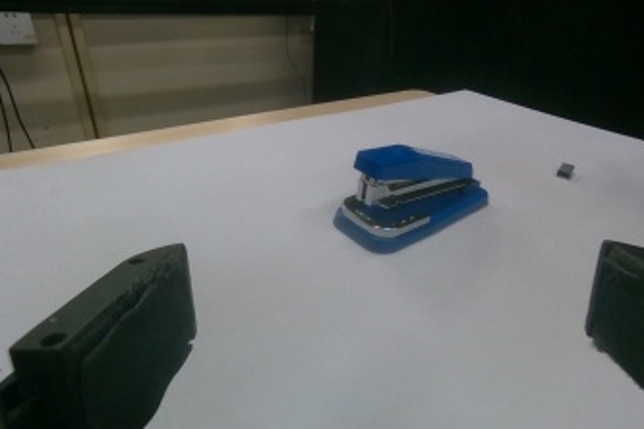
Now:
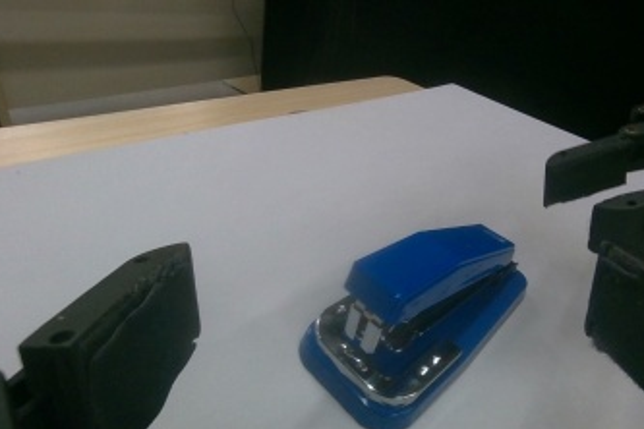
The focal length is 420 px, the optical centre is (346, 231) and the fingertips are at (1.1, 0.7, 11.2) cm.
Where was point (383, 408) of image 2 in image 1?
[376, 238]
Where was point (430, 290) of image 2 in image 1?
[401, 165]
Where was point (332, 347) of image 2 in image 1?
[350, 212]
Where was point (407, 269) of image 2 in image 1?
[387, 155]
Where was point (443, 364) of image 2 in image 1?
[416, 219]
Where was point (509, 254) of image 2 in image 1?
[468, 169]
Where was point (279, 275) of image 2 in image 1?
[322, 192]
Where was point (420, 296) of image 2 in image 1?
[394, 166]
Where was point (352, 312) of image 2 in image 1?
[360, 185]
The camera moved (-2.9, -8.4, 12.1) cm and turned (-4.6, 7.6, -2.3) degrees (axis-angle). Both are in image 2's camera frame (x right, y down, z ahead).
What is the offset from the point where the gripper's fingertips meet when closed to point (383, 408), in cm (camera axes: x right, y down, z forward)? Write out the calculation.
In image 1: (376, 238)
Lens distortion: small
Without the rotation = (376, 238) rotated by (4.6, -7.6, 2.3) degrees = (321, 204)
Disparity in y = 204 - 408 = -204 px
Pixels from centre = 204 - 231 = -27 px
Depth = (focal length × move down - pixels from centre × move ahead) / disparity = (420 × (-8.4) - (-27) × 12.1) / (-204) = (-3528 - (-326.7)) / (-204) = -3201.3 / (-204) = 15.7 cm
Right of the camera = (x - centre x) × depth / focal length = (383 - 346) × 15.7 / 420 = 1.4 cm
Down from the camera = (y - centre y) × depth / focal length = (408 - 231) × 15.7 / 420 = 6.6 cm
Offset = (right, down, depth) - fingertips = (1.4, 6.6, 15.7) - (1.1, 0.7, 11.2) = (0.3, 5.9, 4.5) cm
Would closing now pinch that exact spot? no
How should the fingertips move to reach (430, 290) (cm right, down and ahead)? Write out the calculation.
In image 1: (401, 165)
Lens distortion: small
Without the rotation = (401, 165) rotated by (4.6, -7.6, 2.3) degrees = (349, 132)
Disparity in y = 132 - 290 = -158 px
Pixels from centre = 132 - 231 = -99 px
Depth = (focal length × move down - pixels from centre × move ahead) / disparity = (420 × (-8.4) - (-99) × 12.1) / (-158) = (-3528 - (-1197.9)) / (-158) = -2330.1 / (-158) = 14.7 cm
Right of the camera = (x - centre x) × depth / focal length = (430 - 346) × 14.7 / 420 = 2.9 cm
Down from the camera = (y - centre y) × depth / focal length = (290 - 231) × 14.7 / 420 = 2.1 cm
Offset = (right, down, depth) - fingertips = (2.9, 2.1, 14.7) - (1.1, 0.7, 11.2) = (1.8, 1.4, 3.5) cm
Would closing now pinch that exact spot? no
